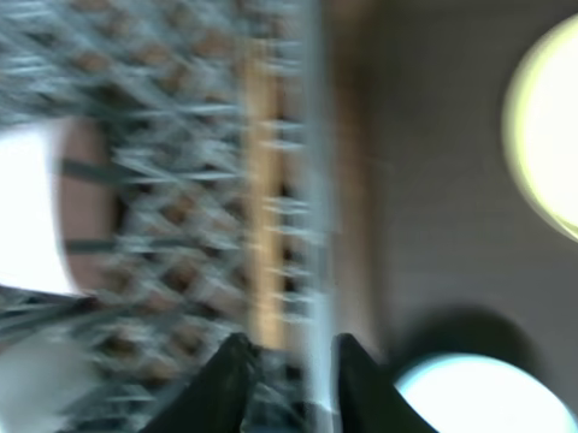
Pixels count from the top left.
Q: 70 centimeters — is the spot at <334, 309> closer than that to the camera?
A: Yes.
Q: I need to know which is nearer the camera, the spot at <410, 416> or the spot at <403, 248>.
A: The spot at <410, 416>.
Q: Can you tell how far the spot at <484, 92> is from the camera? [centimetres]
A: 29.9 centimeters.
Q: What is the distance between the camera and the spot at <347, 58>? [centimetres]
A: 31.0 centimeters.
